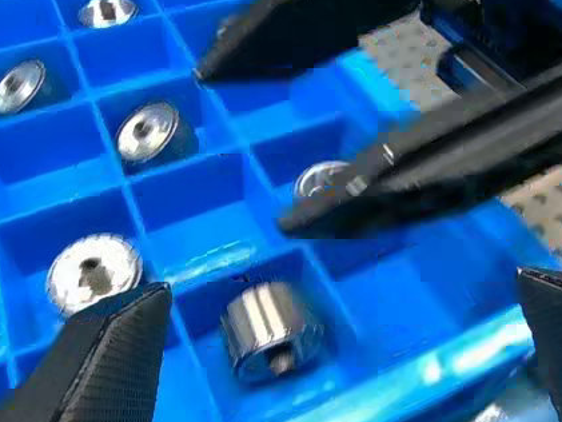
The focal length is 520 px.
Camera distance of the metal roller at [268, 327]? Measure in millimetres. Answer: Approximately 197 mm
the metal roller at [268, 327] how wide
Measure in millimetres. Answer: Approximately 37 mm
